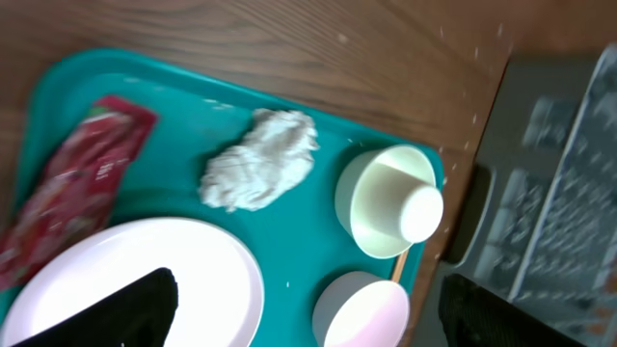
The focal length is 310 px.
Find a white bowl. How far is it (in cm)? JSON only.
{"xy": [361, 312], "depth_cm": 39.8}
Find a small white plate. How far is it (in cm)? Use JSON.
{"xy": [183, 245], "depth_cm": 26.8}
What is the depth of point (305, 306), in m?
0.357
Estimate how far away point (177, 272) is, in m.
0.271
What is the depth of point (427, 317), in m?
0.467
